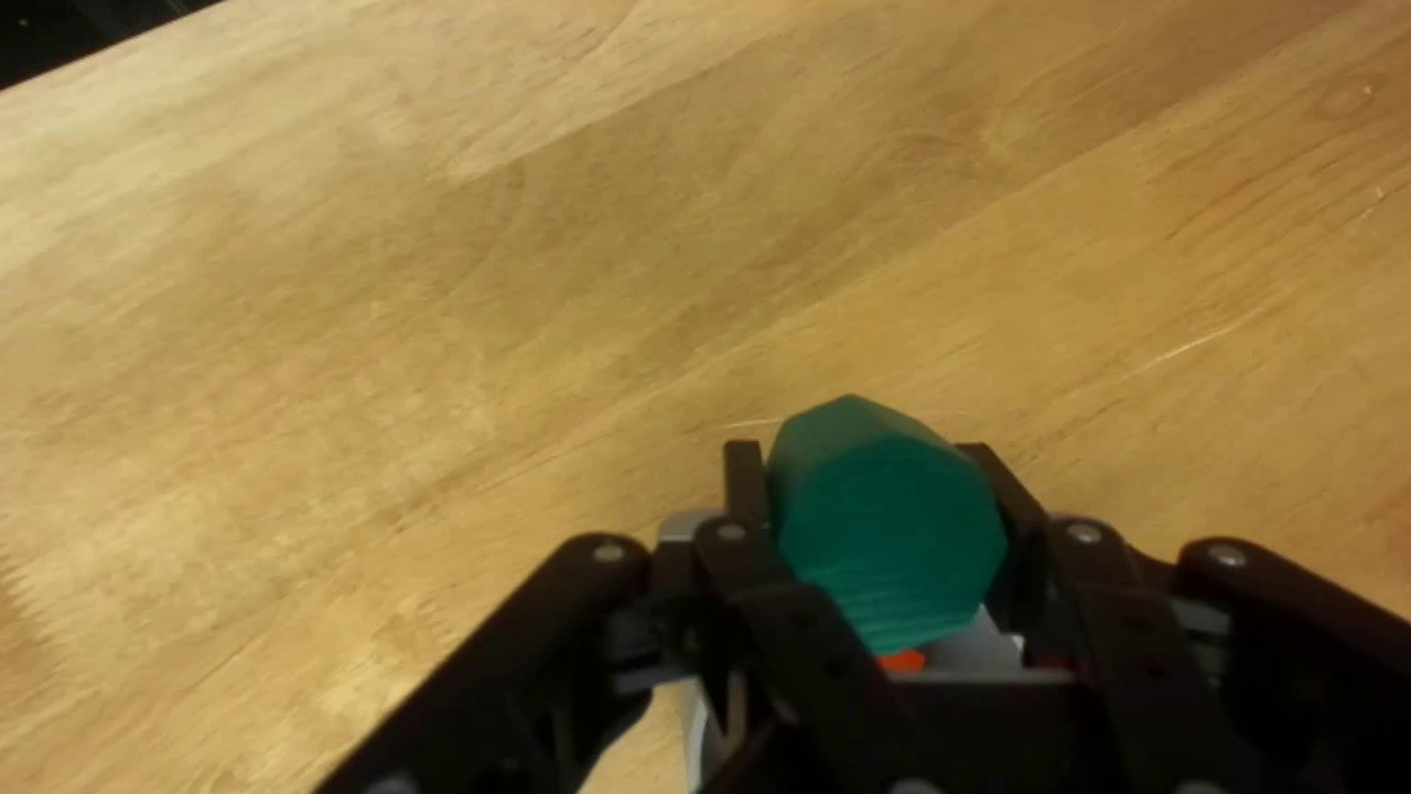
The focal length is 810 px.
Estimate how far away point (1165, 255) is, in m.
0.266
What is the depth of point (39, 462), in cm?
20.3
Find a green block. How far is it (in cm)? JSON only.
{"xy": [889, 525], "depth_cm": 13.5}
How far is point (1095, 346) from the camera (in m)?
0.260
